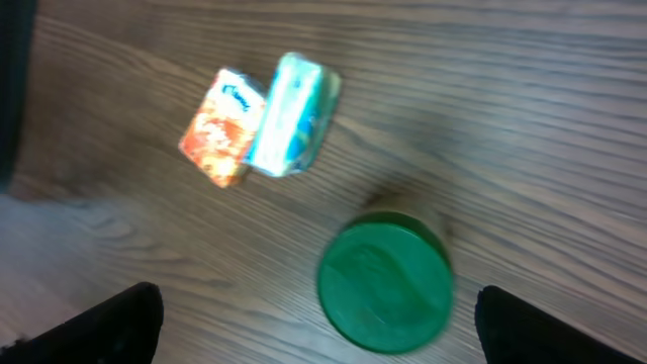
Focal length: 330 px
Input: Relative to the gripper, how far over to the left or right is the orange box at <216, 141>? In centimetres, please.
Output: About 7.7 centimetres to the left, I think.
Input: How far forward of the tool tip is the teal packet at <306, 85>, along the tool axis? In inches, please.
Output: 5.0 inches from the fingertips.
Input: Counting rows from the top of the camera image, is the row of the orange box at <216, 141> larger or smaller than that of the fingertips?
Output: The row number is smaller for the orange box at <216, 141>.
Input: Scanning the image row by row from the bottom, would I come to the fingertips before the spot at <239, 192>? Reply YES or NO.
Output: YES.
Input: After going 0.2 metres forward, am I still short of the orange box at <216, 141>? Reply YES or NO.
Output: NO
